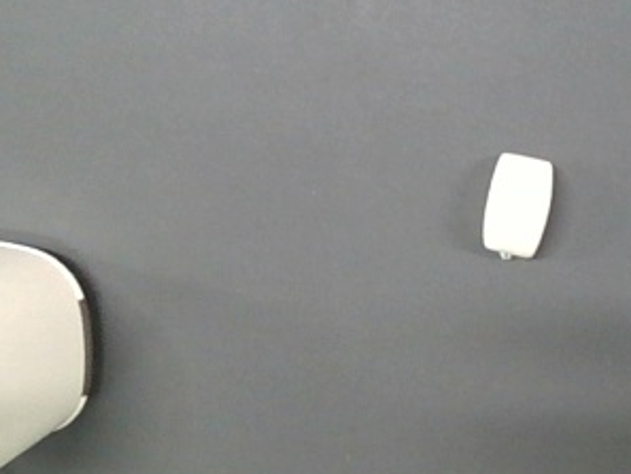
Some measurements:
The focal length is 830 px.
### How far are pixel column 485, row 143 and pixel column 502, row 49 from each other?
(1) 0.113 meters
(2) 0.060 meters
2

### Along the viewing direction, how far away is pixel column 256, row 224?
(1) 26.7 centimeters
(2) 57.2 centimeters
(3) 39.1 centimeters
2

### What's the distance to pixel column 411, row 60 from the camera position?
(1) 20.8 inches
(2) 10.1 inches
1

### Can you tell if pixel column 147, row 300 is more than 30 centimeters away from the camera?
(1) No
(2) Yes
2

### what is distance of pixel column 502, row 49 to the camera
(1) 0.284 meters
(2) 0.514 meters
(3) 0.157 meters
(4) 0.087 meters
2

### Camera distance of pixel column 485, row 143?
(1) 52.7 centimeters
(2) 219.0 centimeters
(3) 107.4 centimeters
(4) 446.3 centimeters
1

